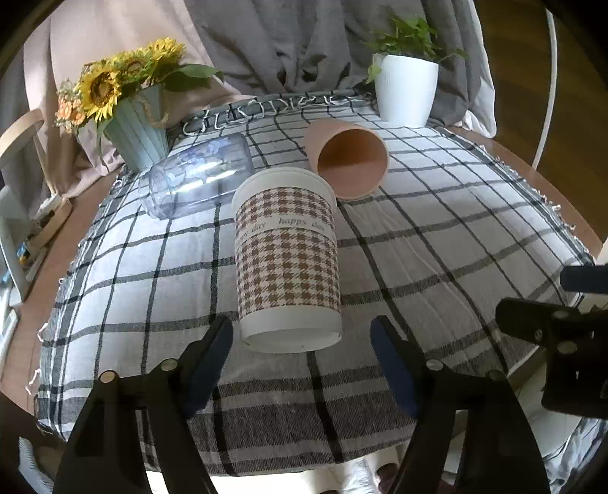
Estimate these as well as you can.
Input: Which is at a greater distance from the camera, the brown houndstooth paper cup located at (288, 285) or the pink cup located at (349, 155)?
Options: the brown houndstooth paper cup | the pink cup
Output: the pink cup
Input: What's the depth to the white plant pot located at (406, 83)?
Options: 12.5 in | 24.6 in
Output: 12.5 in
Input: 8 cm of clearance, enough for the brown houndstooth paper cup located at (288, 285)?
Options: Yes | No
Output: Yes
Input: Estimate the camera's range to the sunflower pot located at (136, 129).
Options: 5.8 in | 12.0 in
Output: 12.0 in
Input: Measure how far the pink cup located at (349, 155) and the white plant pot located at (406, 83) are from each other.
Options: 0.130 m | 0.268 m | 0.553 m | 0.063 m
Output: 0.268 m
